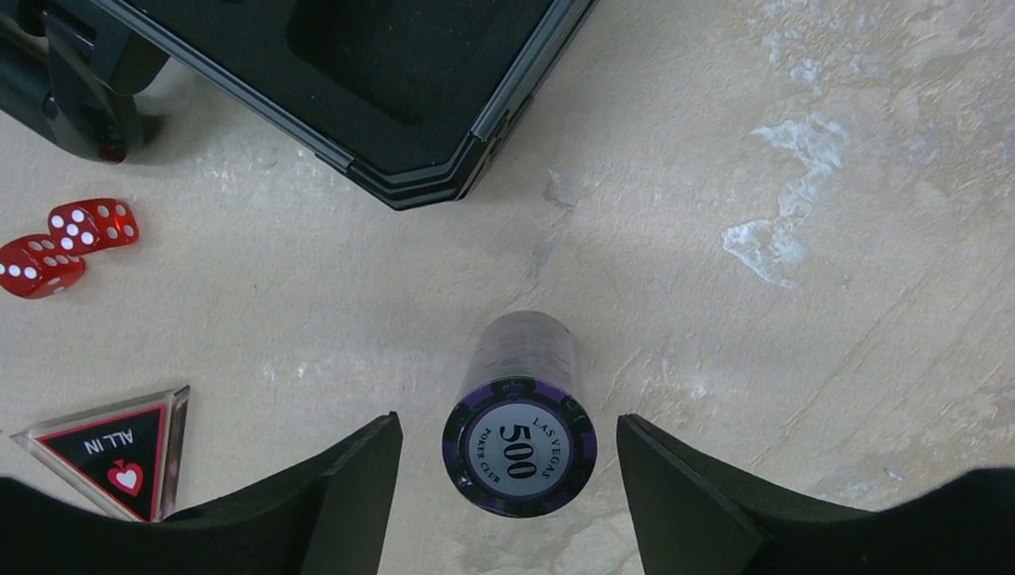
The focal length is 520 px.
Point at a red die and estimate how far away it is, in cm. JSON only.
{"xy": [93, 224], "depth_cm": 17.4}
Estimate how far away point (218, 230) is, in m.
0.190
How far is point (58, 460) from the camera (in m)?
0.206
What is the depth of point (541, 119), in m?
0.179
